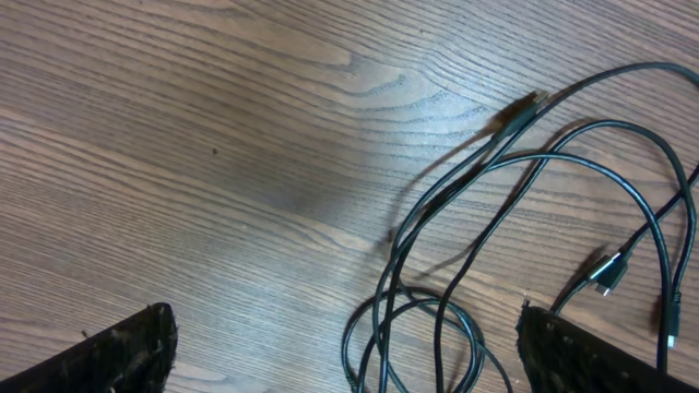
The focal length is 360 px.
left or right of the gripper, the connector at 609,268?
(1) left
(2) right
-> (2)
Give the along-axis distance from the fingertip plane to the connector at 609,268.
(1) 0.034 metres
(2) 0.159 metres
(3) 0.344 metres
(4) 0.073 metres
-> (2)
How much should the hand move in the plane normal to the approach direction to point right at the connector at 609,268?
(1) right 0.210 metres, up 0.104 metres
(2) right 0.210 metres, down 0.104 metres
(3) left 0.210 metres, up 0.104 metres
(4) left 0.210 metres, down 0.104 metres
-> (2)
